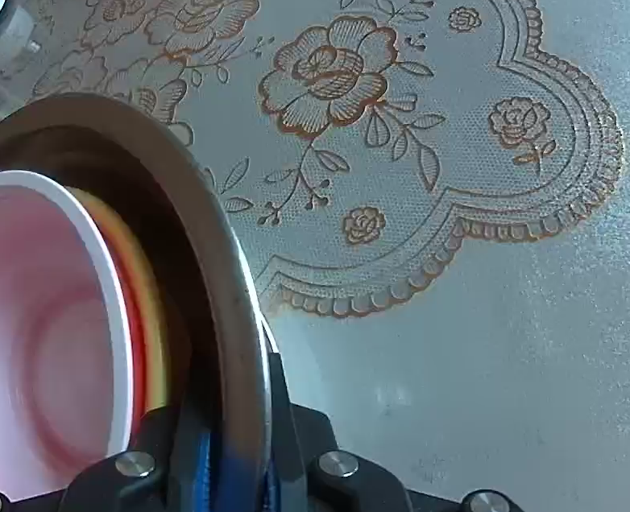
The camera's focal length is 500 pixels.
- Could you estimate how far point (246, 129) is from the camera?
a) 289 mm
b) 45 mm
c) 84 mm
d) 156 mm
- a
- which of point (328, 258) and point (261, 481) does the camera see from farther away
a) point (261, 481)
b) point (328, 258)
- b
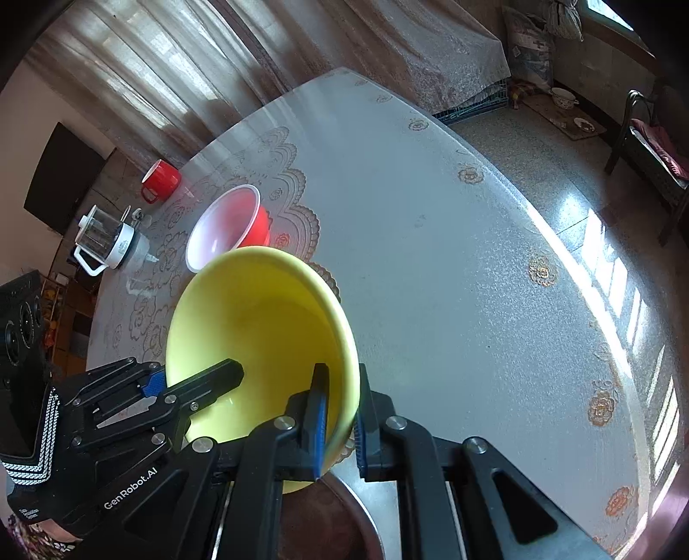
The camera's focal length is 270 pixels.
- Could you estimate how far point (307, 405) is from the camera?
a) 154 mm
b) 269 mm
c) 50 mm
d) 88 mm
- d
- which of point (529, 175) and point (513, 254) does the camera see from farther away
a) point (529, 175)
b) point (513, 254)
- a
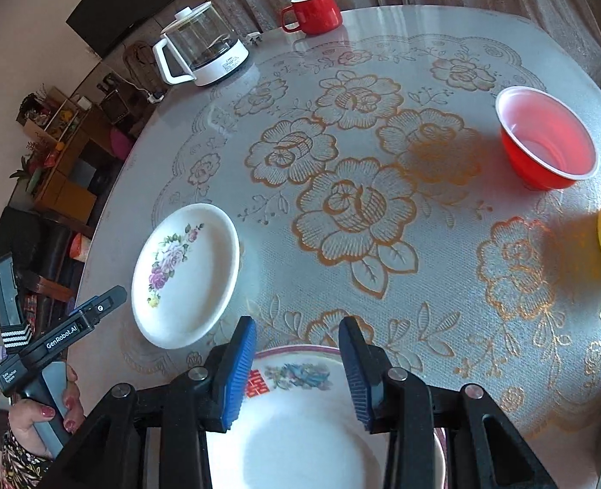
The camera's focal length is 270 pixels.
- Could you estimate how far point (298, 141) is from the camera?
a) 289 mm
b) 458 mm
c) 183 mm
- a
- which of point (502, 204) and point (479, 345) does the camera see from farther away
a) point (502, 204)
b) point (479, 345)
- a
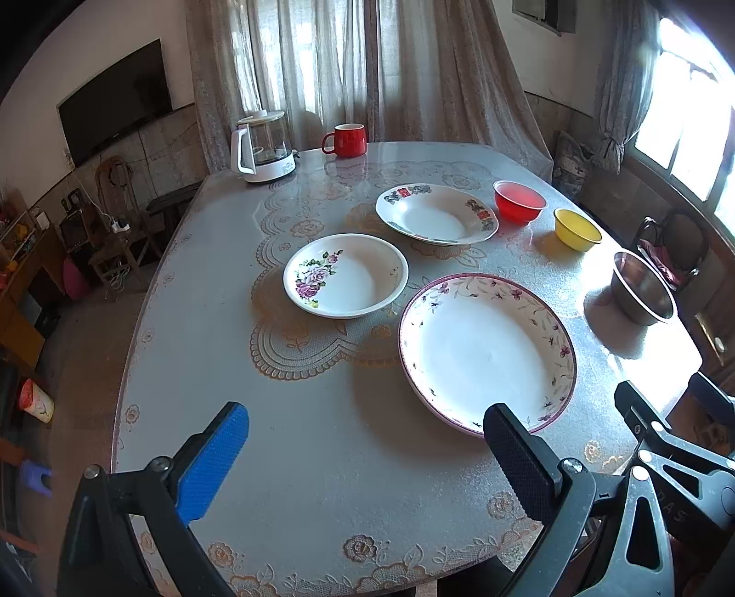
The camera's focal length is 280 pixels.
- Could you estimate how far point (220, 308) is from the camera?
a) 550 mm
b) 338 mm
c) 208 mm
- b
- which of point (365, 284) and point (201, 208) does the camera see from farther away
a) point (201, 208)
b) point (365, 284)
- a
